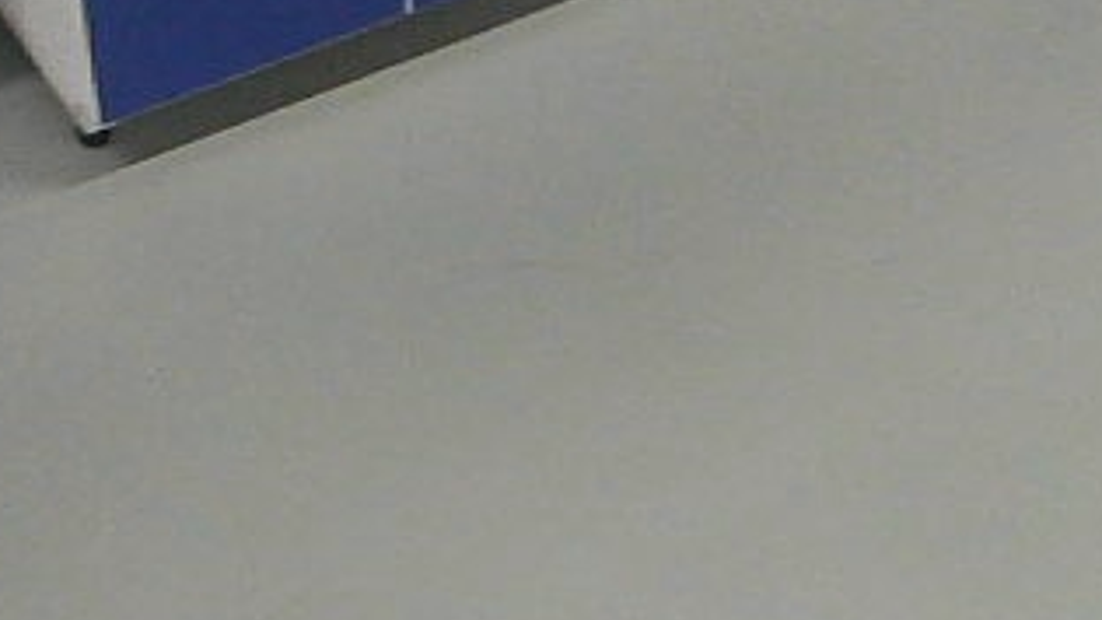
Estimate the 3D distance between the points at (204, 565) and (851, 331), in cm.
71.2
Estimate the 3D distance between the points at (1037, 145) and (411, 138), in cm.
72.6
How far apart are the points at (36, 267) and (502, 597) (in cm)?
64.3
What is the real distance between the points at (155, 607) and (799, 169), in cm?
90.4
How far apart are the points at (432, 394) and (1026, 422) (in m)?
0.59
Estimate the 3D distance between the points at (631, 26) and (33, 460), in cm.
92.7
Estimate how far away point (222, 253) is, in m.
1.84
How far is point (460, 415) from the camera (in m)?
1.71
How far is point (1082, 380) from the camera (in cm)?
173.1
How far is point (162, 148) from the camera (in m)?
1.94
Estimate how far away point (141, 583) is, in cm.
158.1
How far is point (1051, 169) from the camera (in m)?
1.98
